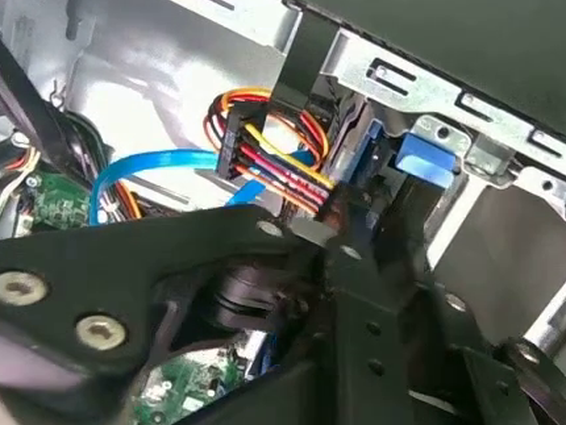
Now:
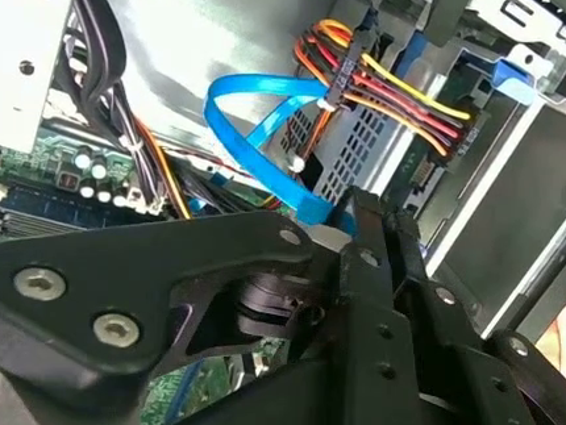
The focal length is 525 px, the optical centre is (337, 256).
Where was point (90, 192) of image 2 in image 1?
hidden
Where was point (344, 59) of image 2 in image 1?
[227, 131]
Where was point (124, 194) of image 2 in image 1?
hidden
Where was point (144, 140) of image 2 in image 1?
[120, 200]
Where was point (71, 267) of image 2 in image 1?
on the gripper
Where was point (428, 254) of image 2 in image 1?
hidden
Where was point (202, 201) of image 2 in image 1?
hidden
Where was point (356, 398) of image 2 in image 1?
on the gripper
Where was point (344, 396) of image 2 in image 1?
on the gripper
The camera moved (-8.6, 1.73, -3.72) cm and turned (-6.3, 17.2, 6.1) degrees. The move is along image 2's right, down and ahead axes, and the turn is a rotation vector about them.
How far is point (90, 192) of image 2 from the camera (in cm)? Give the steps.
Same point in image 1: hidden, so can't triangulate
Estimated depth: about 29.1 cm
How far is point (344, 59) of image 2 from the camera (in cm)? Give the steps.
Same point in image 1: (227, 131)
Lens distortion: small
Corrected for the turn = (227, 131) rotated by (6.3, -17.2, -6.1) degrees = (19, 71)
Disparity in x = 19 - 344 = -325 px
Pixels from centre = 19 - 337 = -318 px
Depth = (focal length * move right - pixels from centre * move ahead) / disparity = (525 * (-8.6) - (-318) * (-3.72)) / (-325) = (-4515 - 1182.96) / (-325) = -5697.96 / (-325) = 17.5 cm
